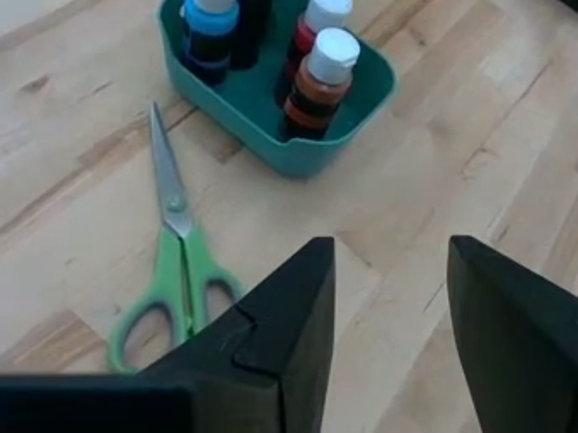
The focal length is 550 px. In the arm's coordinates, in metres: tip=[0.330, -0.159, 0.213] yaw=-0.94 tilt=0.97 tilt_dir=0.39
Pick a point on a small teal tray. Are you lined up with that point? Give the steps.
Small teal tray: pixel (302, 152)
Where the gripper would land if it went straight down: (227, 422)
Error right in the image ≈ 0.025 m
Error up in the image ≈ 0.153 m
Image right, in the arm's axes = (cos(yaw), sin(yaw)) = (cos(-0.94), sin(-0.94)) = (0.590, -0.808)
Image up, in the arm's axes = (-sin(yaw), cos(yaw)) = (0.808, 0.590)
Move = error right × image right + error up × image up = 0.025 × (0.590, -0.808) + 0.153 × (0.808, 0.590) = (0.138, 0.070) m
Goal = tip + move = (0.330, -0.159) + (0.138, 0.070) = (0.468, -0.089) m
Length of the move = √(0.138² + 0.070²) = 0.155 m
Lined up (within 0.02 m)? 0.155 ≥ 0.02, so no
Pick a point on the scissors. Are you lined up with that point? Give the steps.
Scissors: pixel (190, 271)
Where the gripper would land if it went straight down: (227, 422)
Error right in the image ≈ -0.032 m
Error up in the image ≈ 0.079 m
Image right, in the arm's axes = (cos(yaw), sin(yaw)) = (cos(-0.94), sin(-0.94)) = (0.590, -0.808)
Image up, in the arm's axes = (-sin(yaw), cos(yaw)) = (0.808, 0.590)
Move = error right × image right + error up × image up = -0.032 × (0.590, -0.808) + 0.079 × (0.808, 0.590) = (0.045, 0.072) m
Goal = tip + move = (0.330, -0.159) + (0.045, 0.072) = (0.375, -0.087) m
Length of the move = √(0.045² + 0.072²) = 0.085 m
Lined up (within 0.02 m)? 0.085 ≥ 0.02, so no
